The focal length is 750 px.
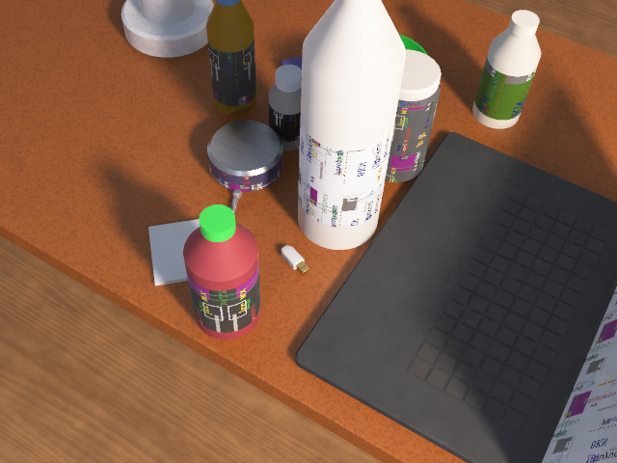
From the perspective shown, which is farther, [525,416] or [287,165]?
[287,165]

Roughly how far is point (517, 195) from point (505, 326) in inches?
6.67

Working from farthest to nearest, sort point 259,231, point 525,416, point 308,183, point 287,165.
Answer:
point 287,165
point 259,231
point 308,183
point 525,416

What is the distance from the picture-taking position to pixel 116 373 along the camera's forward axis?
143.1 centimetres

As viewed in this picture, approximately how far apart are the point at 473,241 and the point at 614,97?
31.7cm

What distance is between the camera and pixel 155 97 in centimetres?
92.6

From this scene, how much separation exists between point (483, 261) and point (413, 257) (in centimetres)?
7.3

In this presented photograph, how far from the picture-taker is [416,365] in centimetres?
70.7

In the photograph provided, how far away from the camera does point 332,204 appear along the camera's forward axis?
0.738 metres

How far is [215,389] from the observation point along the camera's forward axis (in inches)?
55.84

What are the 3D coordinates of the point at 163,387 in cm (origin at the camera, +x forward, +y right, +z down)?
(141.8, -27.4, 29.4)

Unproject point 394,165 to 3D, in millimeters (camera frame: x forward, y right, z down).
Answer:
(826, 95, -73)

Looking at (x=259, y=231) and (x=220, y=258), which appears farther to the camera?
(x=259, y=231)

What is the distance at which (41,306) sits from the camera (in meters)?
1.513

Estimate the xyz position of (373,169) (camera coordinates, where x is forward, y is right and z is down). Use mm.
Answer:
(706, 61, -58)

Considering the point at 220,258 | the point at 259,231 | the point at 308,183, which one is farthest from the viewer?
the point at 259,231

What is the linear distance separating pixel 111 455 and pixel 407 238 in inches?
31.85

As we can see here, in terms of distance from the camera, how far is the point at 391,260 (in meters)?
0.778

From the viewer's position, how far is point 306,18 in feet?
3.362

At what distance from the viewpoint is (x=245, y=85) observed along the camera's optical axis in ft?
2.885

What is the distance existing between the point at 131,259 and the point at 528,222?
1.396 feet

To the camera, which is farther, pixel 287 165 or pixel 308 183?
pixel 287 165

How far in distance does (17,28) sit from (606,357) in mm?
821
